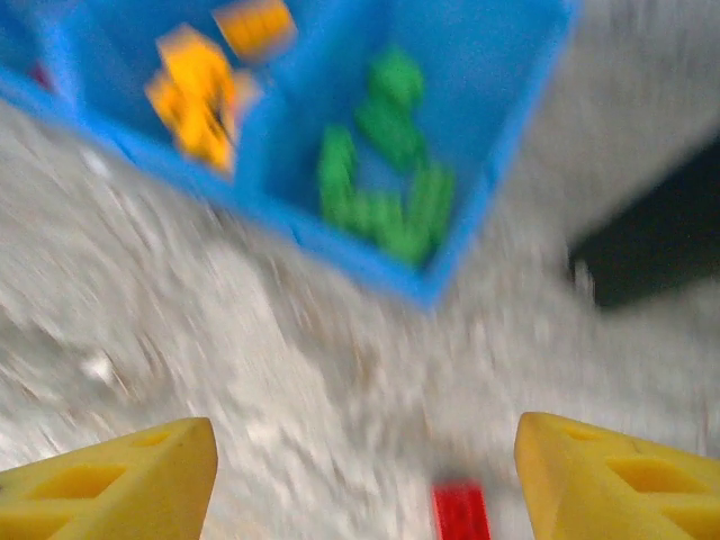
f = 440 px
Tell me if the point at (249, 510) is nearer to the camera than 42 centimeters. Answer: yes
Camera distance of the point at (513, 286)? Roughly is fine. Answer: About 36 centimeters from the camera.
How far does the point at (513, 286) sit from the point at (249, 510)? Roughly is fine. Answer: Looks like 26 centimeters.
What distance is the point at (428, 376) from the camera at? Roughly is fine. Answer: Estimated at 33 centimeters.
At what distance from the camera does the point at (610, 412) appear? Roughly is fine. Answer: Somewhere near 33 centimeters.
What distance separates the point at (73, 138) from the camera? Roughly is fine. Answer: That's 39 centimeters.
